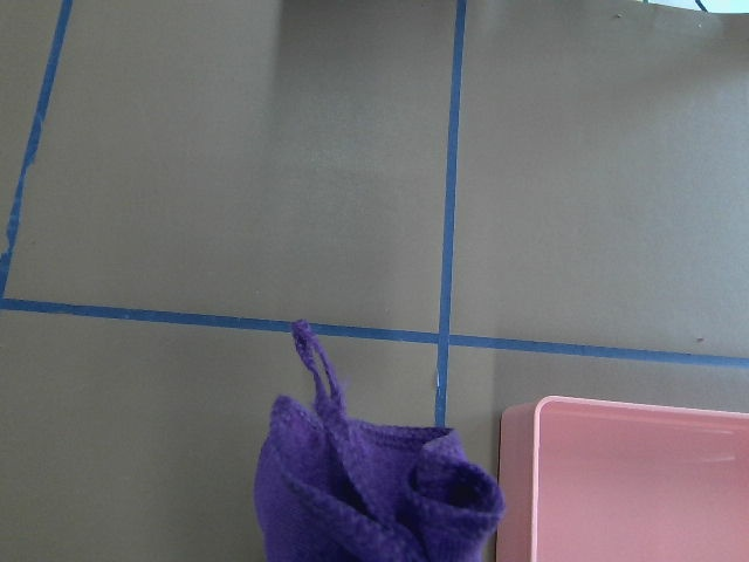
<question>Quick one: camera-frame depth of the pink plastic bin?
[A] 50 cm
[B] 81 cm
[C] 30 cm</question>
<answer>[A] 50 cm</answer>
